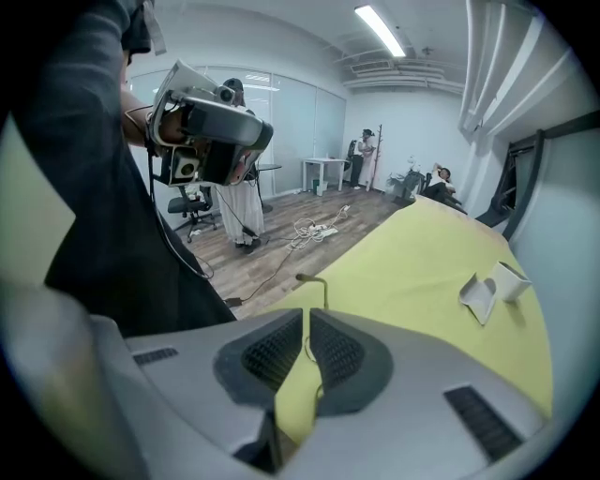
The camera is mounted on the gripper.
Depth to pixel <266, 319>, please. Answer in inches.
Pixel <266, 319> sits about 3.3 in away.
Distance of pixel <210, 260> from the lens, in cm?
132.7 cm, roughly.
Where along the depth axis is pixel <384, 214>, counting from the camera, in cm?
Looks like 237.2 cm.
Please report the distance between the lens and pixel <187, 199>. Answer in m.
I'd estimate 1.461 m.
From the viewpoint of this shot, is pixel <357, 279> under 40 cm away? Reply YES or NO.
YES
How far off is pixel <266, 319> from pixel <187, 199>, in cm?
I get 207.3 cm.
